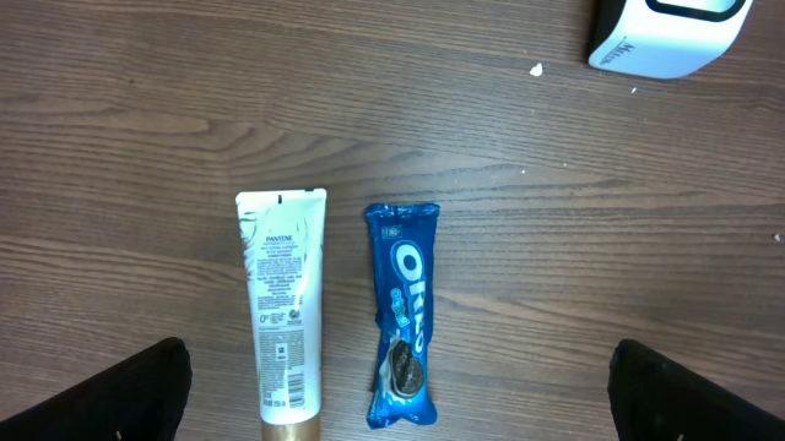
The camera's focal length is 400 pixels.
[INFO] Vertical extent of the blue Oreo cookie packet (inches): 1.6
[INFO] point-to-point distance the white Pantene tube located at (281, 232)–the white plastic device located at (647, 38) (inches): 12.6
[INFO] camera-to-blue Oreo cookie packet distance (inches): 12.7
